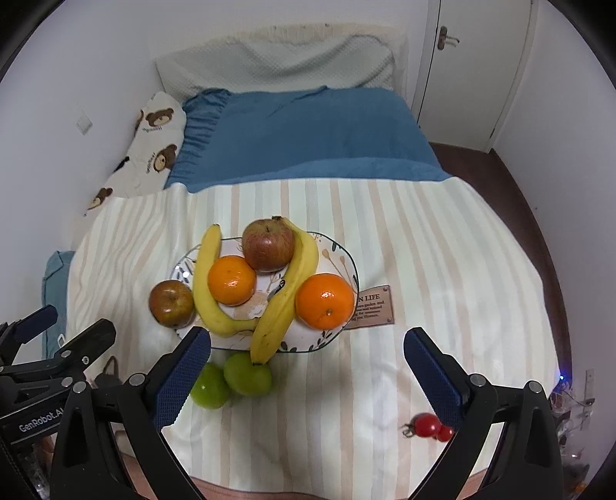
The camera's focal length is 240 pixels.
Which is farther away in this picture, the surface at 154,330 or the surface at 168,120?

surface at 168,120

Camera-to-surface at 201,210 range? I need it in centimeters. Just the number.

35.4

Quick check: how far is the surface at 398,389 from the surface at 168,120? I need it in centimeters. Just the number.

133.8

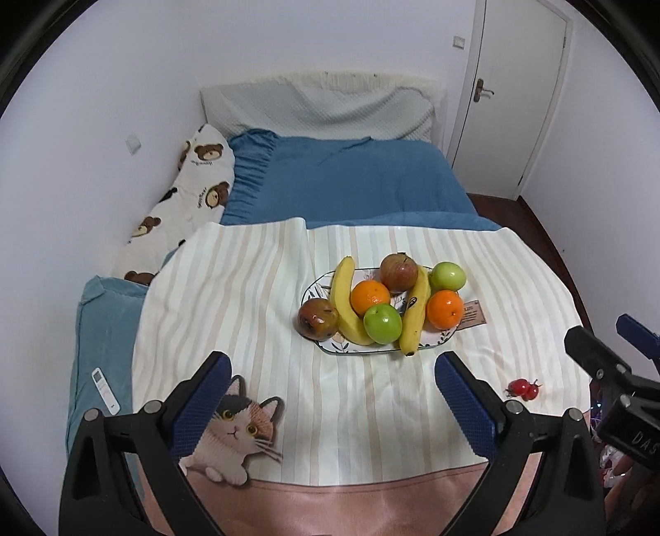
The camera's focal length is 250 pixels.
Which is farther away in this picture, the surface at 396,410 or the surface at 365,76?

surface at 365,76

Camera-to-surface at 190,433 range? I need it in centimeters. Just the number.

6.5

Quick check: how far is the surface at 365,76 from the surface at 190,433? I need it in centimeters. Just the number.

161.6

